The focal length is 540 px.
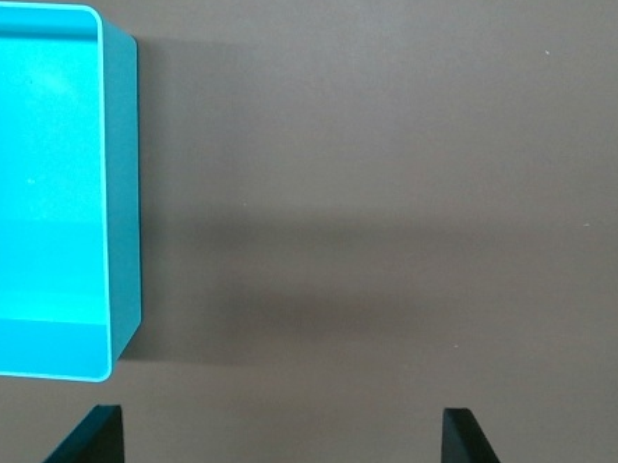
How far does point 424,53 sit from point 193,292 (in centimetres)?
33.8

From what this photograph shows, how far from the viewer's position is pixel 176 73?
0.526m

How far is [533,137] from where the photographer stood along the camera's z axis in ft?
1.723

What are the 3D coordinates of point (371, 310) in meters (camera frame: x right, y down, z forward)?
(0.066, 0.083, 0.573)

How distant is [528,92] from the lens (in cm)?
51.6

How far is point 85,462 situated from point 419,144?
45.6cm

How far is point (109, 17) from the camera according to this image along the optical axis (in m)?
0.518

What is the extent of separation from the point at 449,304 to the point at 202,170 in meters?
0.291

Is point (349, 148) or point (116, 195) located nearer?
point (116, 195)

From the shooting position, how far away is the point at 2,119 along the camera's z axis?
21.43 inches

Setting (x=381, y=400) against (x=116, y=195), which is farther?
(x=381, y=400)

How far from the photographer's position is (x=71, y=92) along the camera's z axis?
53.5cm

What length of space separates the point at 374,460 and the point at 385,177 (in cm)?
32.0

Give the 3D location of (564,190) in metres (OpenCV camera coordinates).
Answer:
(0.257, -0.041, 0.536)

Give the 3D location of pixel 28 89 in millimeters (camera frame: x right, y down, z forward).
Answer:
(-280, -141, 537)

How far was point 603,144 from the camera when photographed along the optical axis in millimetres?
524

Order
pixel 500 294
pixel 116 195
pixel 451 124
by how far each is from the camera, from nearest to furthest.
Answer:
pixel 116 195, pixel 451 124, pixel 500 294

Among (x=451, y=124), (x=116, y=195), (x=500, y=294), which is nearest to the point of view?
(x=116, y=195)

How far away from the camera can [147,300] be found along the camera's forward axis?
1.907ft

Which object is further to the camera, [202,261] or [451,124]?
[202,261]

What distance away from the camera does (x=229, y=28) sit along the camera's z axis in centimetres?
51.5

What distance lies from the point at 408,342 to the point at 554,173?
0.230 m

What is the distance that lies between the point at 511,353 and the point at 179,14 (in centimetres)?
48.5
